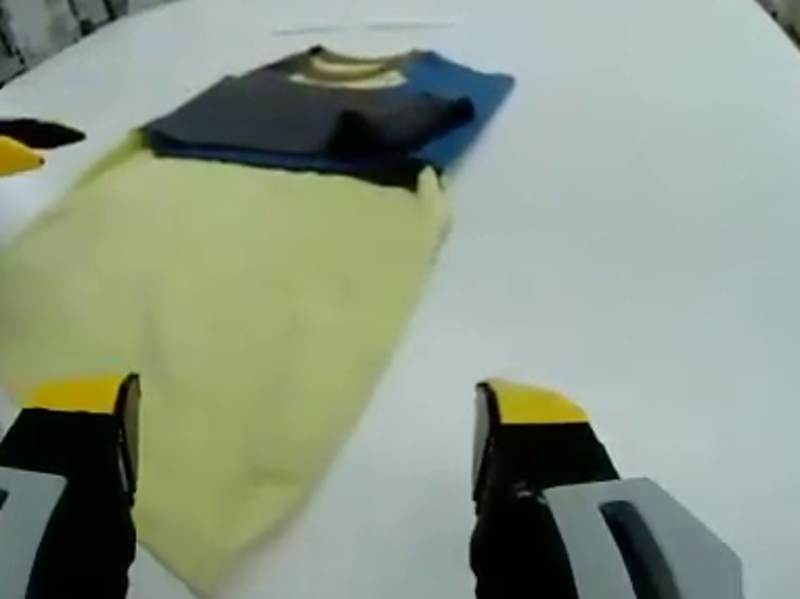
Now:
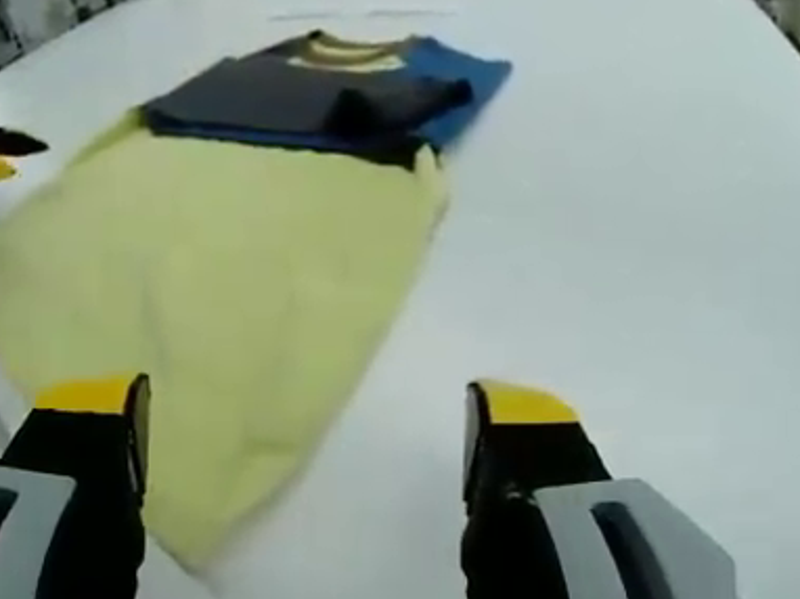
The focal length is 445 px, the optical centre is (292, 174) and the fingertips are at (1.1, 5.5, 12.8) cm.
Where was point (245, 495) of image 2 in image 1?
[249, 526]
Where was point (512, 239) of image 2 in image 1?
[514, 261]
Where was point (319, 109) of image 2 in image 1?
[321, 130]
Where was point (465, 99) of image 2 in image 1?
[467, 118]
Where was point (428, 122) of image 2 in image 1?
[429, 143]
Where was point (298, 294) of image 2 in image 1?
[300, 316]
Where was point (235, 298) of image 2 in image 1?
[238, 322]
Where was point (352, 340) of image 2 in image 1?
[356, 365]
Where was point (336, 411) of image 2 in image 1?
[340, 440]
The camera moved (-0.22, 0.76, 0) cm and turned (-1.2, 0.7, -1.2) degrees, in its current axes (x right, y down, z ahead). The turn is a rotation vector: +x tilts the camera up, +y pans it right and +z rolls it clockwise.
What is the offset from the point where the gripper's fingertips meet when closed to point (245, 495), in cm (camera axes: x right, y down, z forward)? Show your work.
In image 1: (249, 526)
Lens distortion: too large to triangulate
Depth ≈ 11.8 cm
Right of the camera ≈ -1.6 cm
Down from the camera ≈ 10.6 cm
Offset = (right, down, depth) - fingertips = (-1.6, 10.6, 11.8) - (1.1, 5.5, 12.8) = (-2.7, 5.1, -1.0) cm
Is that point where the fingertips would close? no
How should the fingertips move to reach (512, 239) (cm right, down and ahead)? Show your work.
In image 1: (514, 261)
Lens distortion: too large to triangulate
Depth ≈ 18.4 cm
Right of the camera ≈ 10.0 cm
Down from the camera ≈ 3.0 cm
Offset = (right, down, depth) - fingertips = (10.0, 3.0, 18.4) - (1.1, 5.5, 12.8) = (8.9, -2.5, 5.6) cm
Is that point where the fingertips would close? no
